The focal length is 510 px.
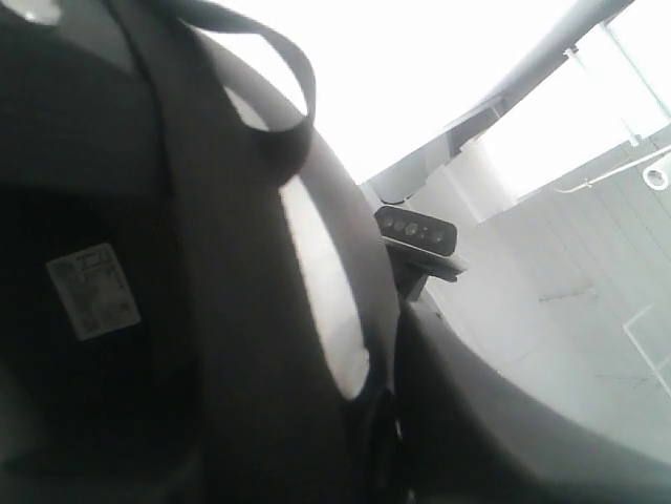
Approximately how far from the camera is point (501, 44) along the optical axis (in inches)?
76.77

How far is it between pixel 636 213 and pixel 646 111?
2.390 m

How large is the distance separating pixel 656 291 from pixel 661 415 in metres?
1.332

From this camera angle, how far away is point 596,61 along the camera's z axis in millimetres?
2151

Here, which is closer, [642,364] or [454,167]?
[454,167]

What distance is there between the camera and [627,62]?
6.758 ft

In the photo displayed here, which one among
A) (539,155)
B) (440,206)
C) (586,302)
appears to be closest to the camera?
(539,155)

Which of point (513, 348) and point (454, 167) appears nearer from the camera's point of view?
point (454, 167)

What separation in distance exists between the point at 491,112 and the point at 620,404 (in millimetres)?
3862

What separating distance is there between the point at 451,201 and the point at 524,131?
0.977 meters

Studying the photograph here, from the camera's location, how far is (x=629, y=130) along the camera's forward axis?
220.2 centimetres

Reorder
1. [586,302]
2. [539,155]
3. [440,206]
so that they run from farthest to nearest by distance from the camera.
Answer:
[586,302]
[440,206]
[539,155]

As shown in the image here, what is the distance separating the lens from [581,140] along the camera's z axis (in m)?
2.442

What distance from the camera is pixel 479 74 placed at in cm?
213.1

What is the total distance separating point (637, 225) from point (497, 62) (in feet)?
9.314

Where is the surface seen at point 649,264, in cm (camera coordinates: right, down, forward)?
(259.9, 29.3, 429.0)

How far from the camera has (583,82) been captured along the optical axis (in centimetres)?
225.7

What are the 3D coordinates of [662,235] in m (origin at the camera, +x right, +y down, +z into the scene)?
(2.561, 0.057, 4.066)

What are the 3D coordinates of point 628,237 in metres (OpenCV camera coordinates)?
(2.469, 0.079, 4.364)

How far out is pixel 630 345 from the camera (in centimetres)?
485.9

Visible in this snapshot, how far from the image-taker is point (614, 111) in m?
2.231

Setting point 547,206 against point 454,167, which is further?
point 547,206

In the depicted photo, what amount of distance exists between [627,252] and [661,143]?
4.080 ft
